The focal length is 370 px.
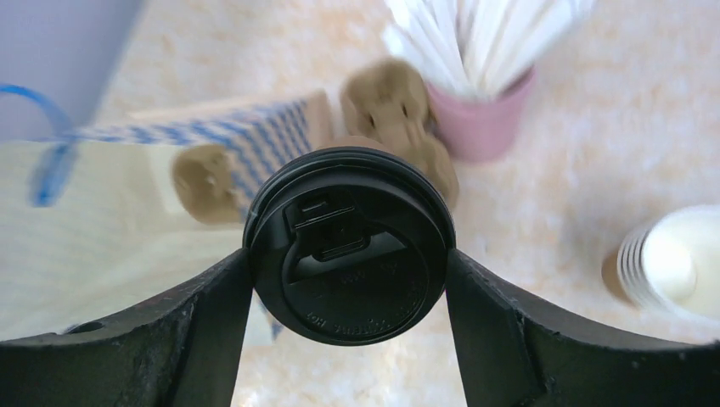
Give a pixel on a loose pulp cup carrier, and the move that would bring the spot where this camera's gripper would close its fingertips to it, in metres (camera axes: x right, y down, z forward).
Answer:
(392,106), offset (0.048, -0.154, 0.344)

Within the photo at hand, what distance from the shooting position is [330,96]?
56.4 centimetres

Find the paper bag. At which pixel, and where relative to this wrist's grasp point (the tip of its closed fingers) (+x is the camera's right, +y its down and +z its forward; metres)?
[101,220], offset (-0.307, -0.002, 0.288)

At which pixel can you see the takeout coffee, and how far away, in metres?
[347,225], 0.134 metres

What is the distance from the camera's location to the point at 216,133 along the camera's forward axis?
0.827 ft

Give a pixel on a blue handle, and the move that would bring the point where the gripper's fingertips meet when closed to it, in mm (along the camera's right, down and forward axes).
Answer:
(56, 172), offset (-316, -56, 233)

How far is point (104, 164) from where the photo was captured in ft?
1.412

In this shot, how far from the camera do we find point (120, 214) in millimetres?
460

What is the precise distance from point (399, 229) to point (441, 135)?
0.326m

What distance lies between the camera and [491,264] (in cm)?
44.6

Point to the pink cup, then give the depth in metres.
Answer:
(486, 122), 0.368 metres

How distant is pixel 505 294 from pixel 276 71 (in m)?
0.590

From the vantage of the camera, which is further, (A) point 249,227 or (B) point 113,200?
(B) point 113,200

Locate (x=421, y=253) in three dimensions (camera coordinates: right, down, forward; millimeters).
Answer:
(23, 18, 138)

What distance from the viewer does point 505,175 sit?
0.468 metres

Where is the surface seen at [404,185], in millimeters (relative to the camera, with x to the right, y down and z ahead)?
(17, -8, 137)

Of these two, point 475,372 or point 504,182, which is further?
point 504,182

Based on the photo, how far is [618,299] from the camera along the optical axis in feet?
1.312

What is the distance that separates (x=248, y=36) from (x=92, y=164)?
351mm

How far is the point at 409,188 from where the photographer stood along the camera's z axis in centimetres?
13.8

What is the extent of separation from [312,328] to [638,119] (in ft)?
1.610

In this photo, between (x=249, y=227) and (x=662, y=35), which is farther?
(x=662, y=35)
